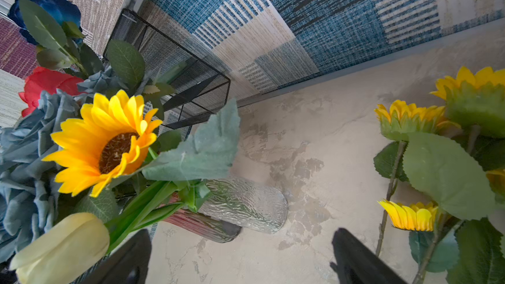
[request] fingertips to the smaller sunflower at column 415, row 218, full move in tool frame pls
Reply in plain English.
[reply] The gripper should go 19.2 cm to the right, 8.9 cm down and 9.3 cm forward.
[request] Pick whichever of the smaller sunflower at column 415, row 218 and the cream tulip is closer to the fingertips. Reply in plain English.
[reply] The cream tulip is the nearer one.
